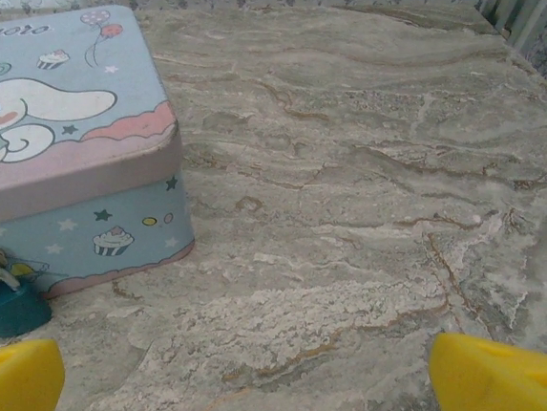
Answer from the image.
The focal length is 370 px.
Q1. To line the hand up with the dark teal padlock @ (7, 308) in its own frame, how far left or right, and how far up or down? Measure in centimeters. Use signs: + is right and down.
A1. [-9.7, 2.7]

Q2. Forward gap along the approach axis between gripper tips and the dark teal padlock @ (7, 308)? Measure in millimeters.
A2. 50

